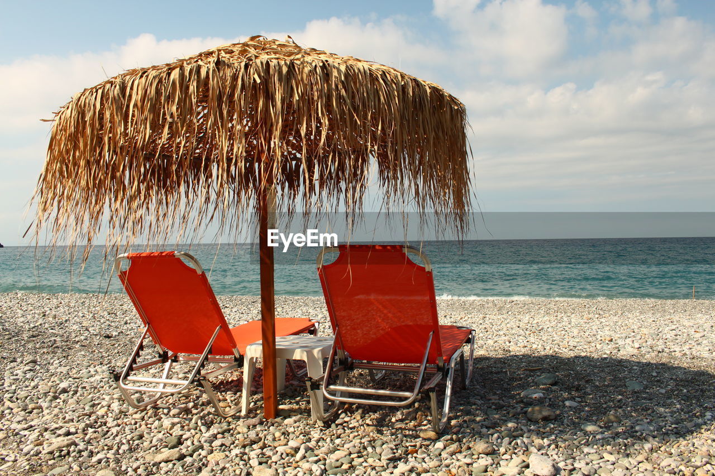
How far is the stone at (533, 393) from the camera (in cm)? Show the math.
Edges: (520, 393), (544, 395)
Actual size ≈ 17.3 cm
Size in the image = sqrt((544 - 520)^2 + (395 - 393)^2) = 24 px
Focal length ≈ 480 px
Distance = focal length * actual size / size in the image = 480 * 17.3 / 24 = 346.0 cm
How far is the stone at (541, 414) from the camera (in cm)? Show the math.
Edges: (526, 415), (555, 412)
Actual size ≈ 18.5 cm
Size in the image = sqrt((555 - 526)^2 + (415 - 412)^2) = 29 px
Distance = focal length * actual size / size in the image = 480 * 18.5 / 29 = 306.2 cm
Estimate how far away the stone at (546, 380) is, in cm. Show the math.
Edges: (535, 379), (557, 380)
Actual size ≈ 17.6 cm
Size in the image = sqrt((557 - 535)^2 + (380 - 379)^2) = 22 px
Distance = focal length * actual size / size in the image = 480 * 17.6 / 22 = 384.0 cm
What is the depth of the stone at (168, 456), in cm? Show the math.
Edges: (152, 459), (184, 454)
Actual size ≈ 17.7 cm
Size in the image = sqrt((184 - 152)^2 + (459 - 454)^2) = 32 px
Distance = focal length * actual size / size in the image = 480 * 17.7 / 32 = 265.5 cm
